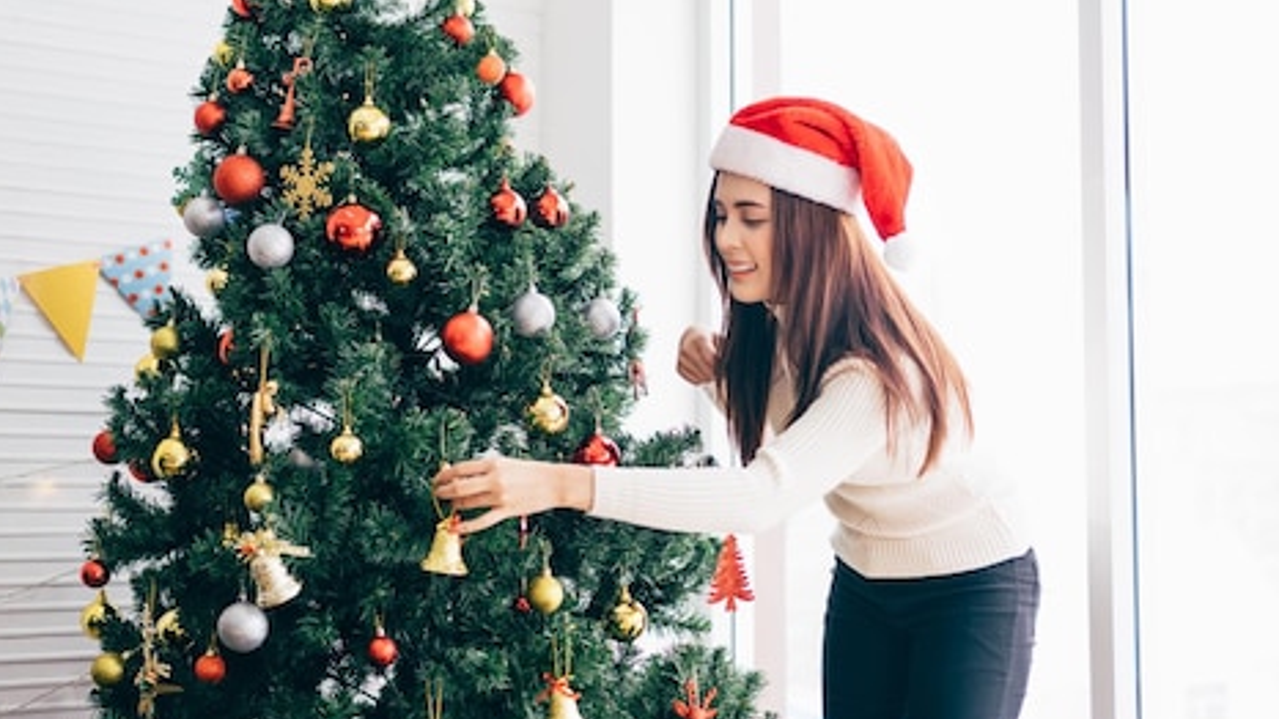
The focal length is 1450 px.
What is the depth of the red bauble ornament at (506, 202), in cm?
195.0
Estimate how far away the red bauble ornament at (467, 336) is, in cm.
184.0
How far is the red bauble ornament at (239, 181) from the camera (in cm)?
188.9
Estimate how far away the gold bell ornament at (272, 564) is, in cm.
173.4
